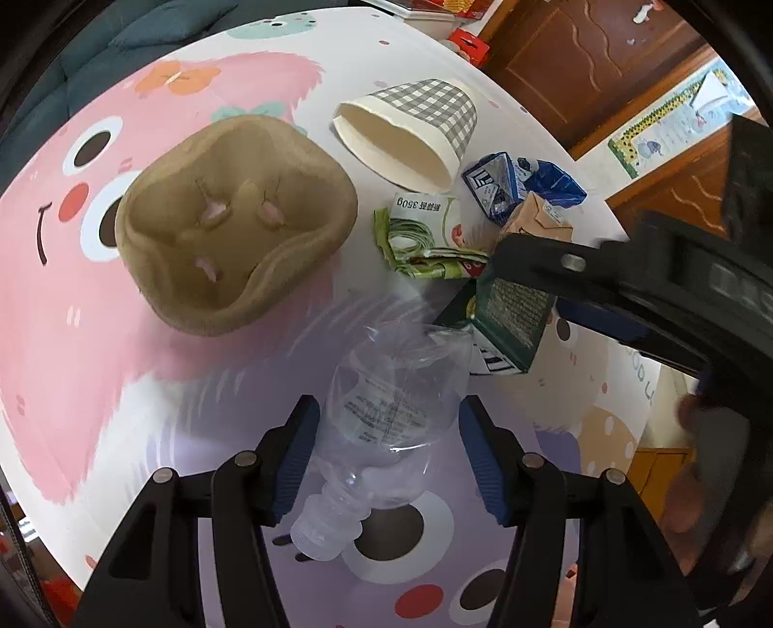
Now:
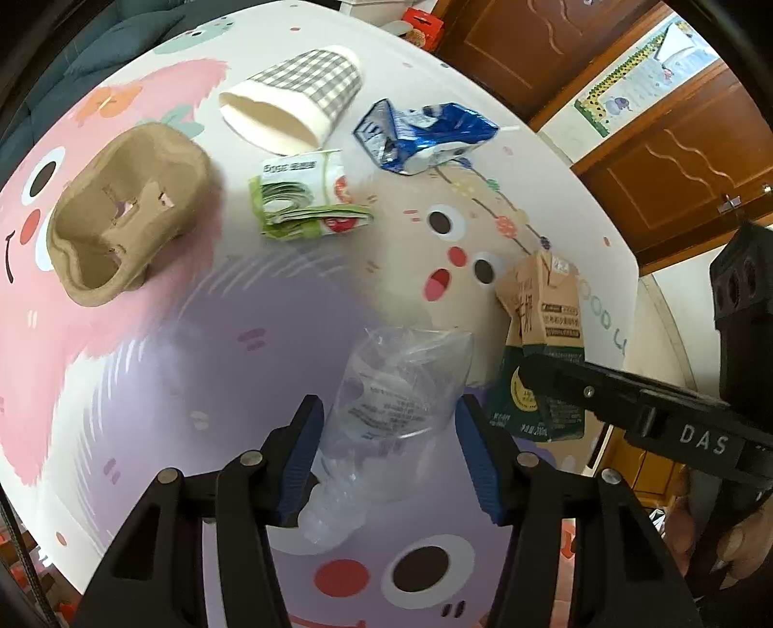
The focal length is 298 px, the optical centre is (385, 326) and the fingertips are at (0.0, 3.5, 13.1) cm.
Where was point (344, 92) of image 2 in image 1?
[469, 136]
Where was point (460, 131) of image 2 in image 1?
[555, 192]
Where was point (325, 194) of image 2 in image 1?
[444, 240]
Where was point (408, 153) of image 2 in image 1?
[520, 211]
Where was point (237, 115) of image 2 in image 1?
[351, 129]
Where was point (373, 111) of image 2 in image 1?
[490, 160]
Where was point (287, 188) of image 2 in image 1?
[412, 226]
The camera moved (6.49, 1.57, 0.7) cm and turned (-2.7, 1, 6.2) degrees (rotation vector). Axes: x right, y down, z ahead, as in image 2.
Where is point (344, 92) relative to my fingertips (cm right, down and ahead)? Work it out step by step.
In image 1: (469, 136)
Lens distortion: too large to triangulate
Depth ≈ 14.9 cm
Right of the camera ≈ -2.7 cm
Down from the camera ≈ -15.3 cm
Offset = (right, down, depth) - fingertips = (-2.7, -15.3, 14.9) - (0.0, 3.5, 13.1) = (-2.7, -18.8, 1.8) cm
Between the fingers? no
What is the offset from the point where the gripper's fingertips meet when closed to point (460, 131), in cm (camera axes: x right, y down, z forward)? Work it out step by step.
In image 1: (555, 192)
Lens distortion: too large to triangulate
Depth ≈ 18.4 cm
Right of the camera ≈ 5.6 cm
Down from the camera ≈ -14.7 cm
Offset = (right, down, depth) - fingertips = (5.6, -14.7, 18.4) - (0.0, 3.5, 13.1) = (5.6, -18.2, 5.3) cm
Between the fingers? no
